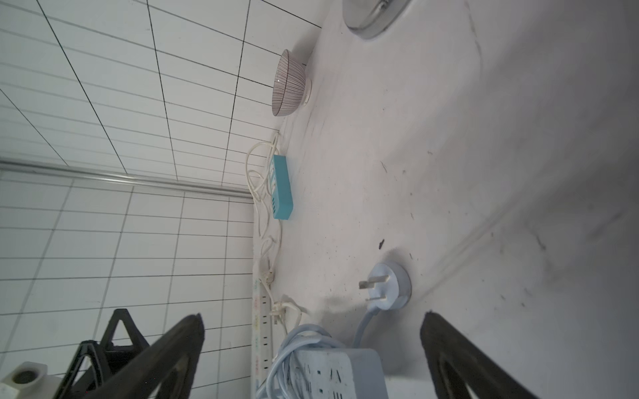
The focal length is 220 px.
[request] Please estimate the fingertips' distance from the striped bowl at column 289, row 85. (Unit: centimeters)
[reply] Roughly 38.8 centimeters.
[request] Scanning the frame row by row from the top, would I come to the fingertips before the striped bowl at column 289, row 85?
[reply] No.
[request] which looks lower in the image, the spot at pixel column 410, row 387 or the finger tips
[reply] The spot at pixel column 410, row 387.
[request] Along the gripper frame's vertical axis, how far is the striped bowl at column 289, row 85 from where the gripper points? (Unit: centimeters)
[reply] Up by 7.9 centimeters.
